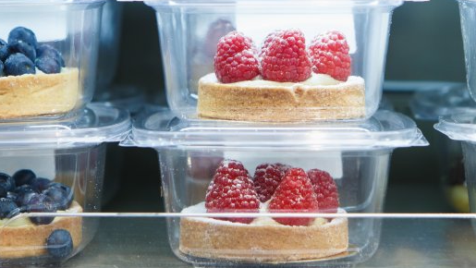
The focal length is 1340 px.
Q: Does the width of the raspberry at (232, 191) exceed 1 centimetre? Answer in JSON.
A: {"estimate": true}
